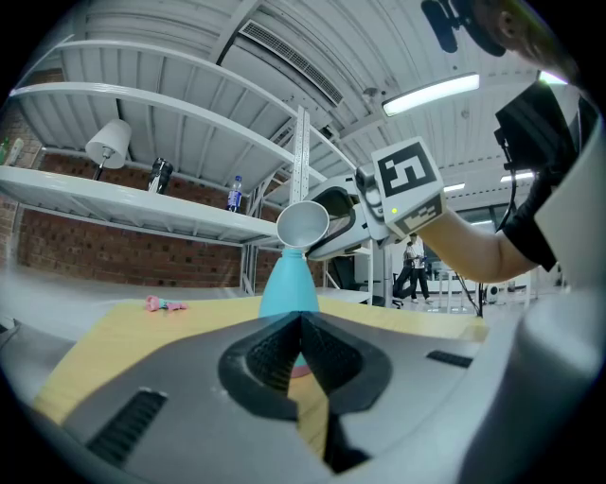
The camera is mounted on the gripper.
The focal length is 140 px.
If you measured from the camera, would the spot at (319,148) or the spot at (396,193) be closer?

the spot at (396,193)

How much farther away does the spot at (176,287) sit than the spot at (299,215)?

52.4 centimeters

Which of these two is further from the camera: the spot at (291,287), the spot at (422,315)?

the spot at (422,315)

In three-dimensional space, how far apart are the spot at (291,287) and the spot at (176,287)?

104.8 centimeters

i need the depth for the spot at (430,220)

13.3 centimeters

